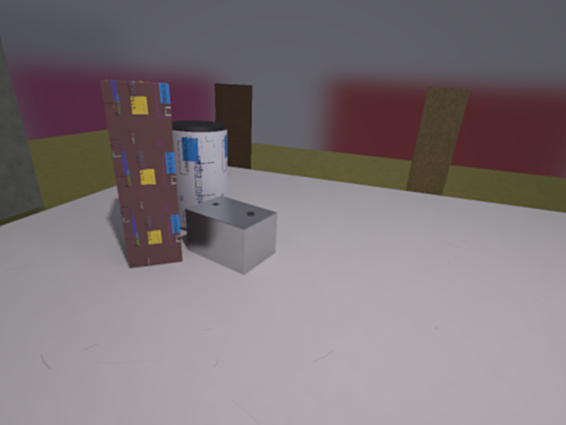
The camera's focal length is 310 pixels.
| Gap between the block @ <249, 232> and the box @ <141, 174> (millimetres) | 6 millimeters |
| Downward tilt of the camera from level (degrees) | 22 degrees |
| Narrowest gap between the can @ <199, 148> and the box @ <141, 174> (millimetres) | 8 millimeters |
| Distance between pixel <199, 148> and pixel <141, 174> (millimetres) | 81 millimeters |
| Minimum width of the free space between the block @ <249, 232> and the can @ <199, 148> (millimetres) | 9 millimeters |
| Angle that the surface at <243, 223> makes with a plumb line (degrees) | 89 degrees |
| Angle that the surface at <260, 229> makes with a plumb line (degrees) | 0 degrees |
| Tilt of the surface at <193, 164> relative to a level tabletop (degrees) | 90 degrees |
